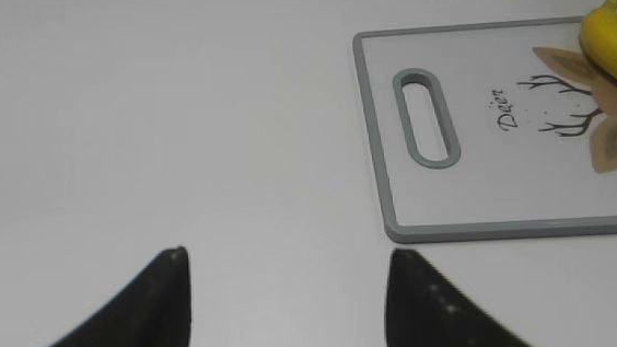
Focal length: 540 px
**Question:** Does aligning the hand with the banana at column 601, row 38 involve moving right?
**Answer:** Yes

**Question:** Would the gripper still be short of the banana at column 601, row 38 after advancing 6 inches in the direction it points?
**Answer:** Yes

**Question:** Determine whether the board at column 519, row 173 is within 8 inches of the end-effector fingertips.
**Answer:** No

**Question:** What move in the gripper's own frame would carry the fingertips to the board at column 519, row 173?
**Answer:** 6.8 inches right; 3.3 inches down; 10.2 inches forward

